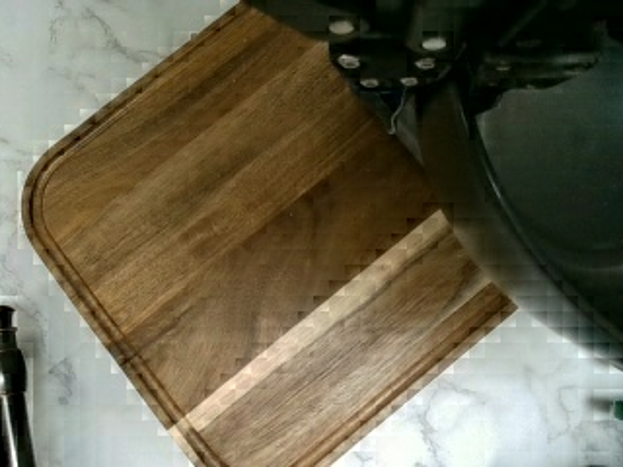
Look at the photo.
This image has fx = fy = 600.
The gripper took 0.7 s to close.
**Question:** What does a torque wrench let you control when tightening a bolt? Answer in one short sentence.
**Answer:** It lets you control how much turning force is applied to the bolt.

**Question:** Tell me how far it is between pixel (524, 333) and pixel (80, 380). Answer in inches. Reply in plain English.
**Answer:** About 12.9 inches apart.

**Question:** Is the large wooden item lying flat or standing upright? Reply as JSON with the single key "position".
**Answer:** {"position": "flat"}

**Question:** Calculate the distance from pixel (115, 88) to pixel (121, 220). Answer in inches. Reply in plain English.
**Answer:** Straight line: 4.3 inches.

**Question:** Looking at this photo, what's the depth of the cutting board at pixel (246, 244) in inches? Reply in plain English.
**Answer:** Roughly 17.6 inches from the viewpoint.

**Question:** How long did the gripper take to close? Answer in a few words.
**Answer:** 0.7 s

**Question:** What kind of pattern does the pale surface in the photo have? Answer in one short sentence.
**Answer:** It has grey, marble-like veins.

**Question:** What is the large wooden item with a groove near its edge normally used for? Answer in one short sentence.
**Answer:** It is normally used as a surface for cutting food.

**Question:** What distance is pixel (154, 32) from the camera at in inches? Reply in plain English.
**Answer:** Depth: 18.9 inches.

